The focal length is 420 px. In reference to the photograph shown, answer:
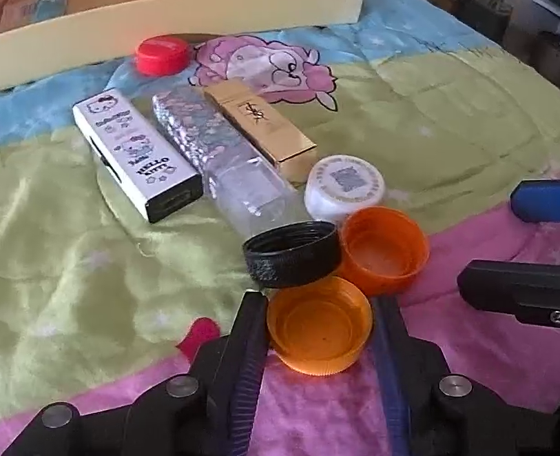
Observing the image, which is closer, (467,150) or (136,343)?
(136,343)

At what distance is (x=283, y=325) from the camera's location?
12.2cm

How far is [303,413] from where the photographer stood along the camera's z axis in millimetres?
111

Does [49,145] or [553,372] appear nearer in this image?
[553,372]

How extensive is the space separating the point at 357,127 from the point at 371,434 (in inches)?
5.45

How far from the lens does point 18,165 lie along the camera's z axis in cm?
16.3

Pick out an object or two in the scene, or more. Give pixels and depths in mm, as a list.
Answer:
- cartoon-print quilt [41, 232]: 143 mm
- white round lid [345, 186]: 153 mm
- black ribbed screw cap [291, 253]: 120 mm
- red cap [162, 55]: 208 mm
- shallow orange-edged cardboard tray [138, 21]: 211 mm

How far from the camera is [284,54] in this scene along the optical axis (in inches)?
9.04

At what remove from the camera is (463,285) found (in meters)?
0.132

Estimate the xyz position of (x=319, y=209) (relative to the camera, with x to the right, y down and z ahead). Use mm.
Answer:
(14, -7, 152)

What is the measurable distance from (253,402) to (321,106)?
15.3 cm

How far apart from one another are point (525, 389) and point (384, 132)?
0.430 feet

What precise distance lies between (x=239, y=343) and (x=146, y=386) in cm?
3.7

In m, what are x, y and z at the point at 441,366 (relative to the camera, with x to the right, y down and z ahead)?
(0.036, 0.032, 0.088)

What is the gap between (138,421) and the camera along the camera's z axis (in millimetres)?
71

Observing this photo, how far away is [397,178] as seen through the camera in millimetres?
175

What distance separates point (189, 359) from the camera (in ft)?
0.394

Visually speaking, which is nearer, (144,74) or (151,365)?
(151,365)
